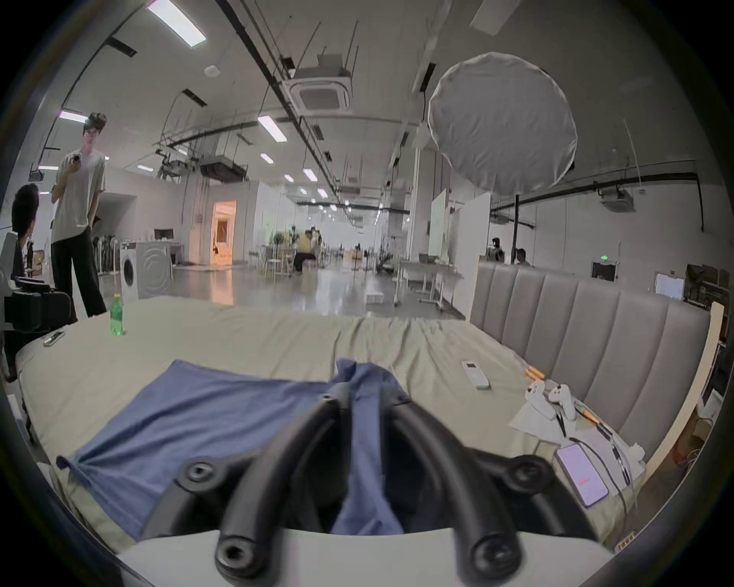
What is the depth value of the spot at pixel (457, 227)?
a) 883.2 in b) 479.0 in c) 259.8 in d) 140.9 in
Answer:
d
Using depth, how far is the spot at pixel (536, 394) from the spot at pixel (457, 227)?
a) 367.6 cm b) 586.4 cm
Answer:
a
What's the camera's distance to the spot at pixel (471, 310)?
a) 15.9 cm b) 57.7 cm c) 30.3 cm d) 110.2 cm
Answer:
d
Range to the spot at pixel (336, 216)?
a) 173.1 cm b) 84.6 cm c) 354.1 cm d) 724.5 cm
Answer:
d
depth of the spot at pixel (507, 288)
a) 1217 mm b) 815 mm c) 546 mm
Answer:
b
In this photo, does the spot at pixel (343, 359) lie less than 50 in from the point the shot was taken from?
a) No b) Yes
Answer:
b
